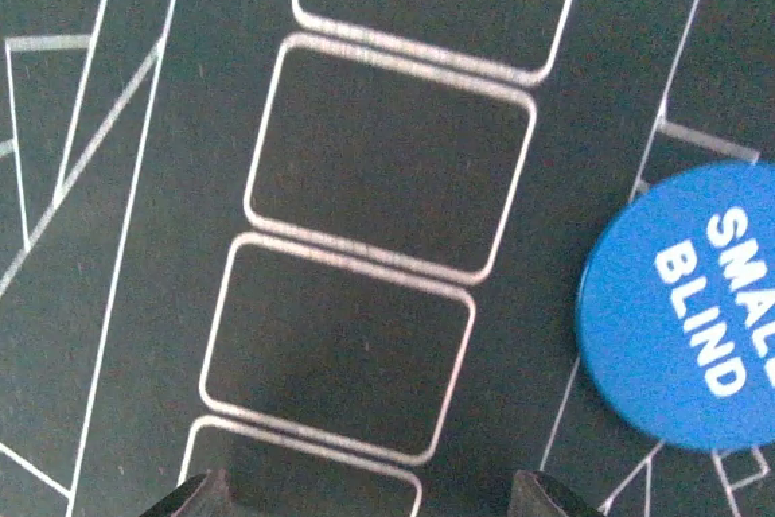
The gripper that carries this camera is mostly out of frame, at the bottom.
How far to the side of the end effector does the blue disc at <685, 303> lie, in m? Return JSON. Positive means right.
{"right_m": 0.053}
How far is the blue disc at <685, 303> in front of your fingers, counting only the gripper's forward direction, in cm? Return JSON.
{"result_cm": 0.9}
